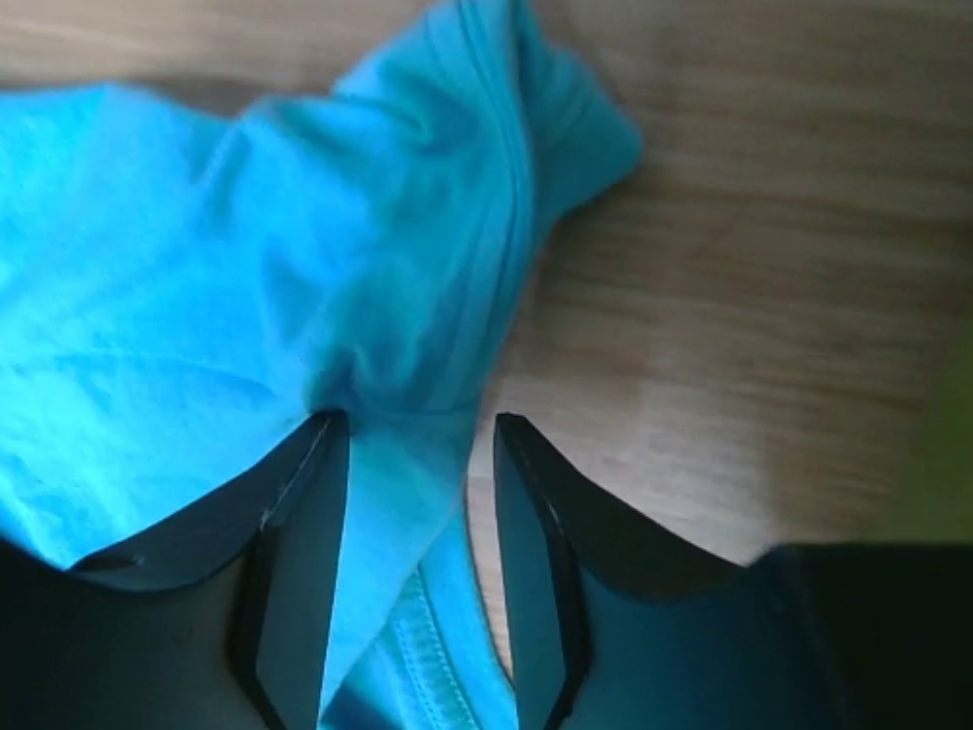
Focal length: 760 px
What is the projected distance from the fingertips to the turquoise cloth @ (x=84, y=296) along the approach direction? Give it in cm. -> 3.3
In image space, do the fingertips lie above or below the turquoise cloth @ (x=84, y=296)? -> below
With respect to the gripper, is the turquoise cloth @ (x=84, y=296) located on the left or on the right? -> left
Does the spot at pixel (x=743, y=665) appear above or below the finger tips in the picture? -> below
